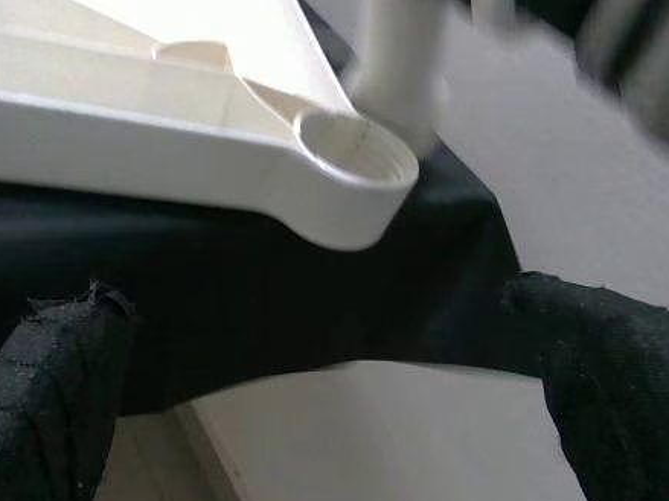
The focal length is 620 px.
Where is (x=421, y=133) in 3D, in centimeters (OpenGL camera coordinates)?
(4.1, 5.7, -30.1)

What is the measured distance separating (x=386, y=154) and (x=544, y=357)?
0.622 ft

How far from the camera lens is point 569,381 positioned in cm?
9.1

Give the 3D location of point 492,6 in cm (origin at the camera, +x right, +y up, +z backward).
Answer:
(4.4, 6.8, -17.3)

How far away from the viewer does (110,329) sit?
0.090 m

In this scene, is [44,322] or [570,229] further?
[570,229]

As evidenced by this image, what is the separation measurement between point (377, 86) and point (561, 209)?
0.702 feet

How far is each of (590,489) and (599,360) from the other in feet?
0.056

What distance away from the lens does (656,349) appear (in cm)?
7.8

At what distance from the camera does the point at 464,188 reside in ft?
1.073

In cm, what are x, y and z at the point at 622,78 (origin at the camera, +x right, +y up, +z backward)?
(7.5, 4.5, -16.5)

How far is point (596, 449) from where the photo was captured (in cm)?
8.3

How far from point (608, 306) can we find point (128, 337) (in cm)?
7.2

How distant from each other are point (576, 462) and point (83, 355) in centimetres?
6.8

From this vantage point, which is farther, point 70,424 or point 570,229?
point 570,229

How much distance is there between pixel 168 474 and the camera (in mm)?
882

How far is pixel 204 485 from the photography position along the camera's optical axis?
89.0cm

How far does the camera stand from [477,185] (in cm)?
33.7

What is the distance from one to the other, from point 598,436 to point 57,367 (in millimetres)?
69

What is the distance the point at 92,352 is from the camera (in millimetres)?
82
